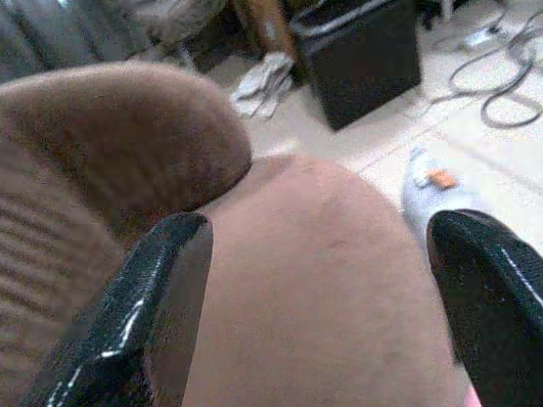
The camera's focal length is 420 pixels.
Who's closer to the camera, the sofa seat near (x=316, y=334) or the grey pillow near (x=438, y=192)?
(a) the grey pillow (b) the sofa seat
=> (b) the sofa seat
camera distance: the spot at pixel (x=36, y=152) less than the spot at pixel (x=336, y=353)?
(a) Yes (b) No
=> (b) No
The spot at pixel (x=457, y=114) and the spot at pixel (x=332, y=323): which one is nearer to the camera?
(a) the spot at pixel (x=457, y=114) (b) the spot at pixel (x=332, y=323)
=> (b) the spot at pixel (x=332, y=323)
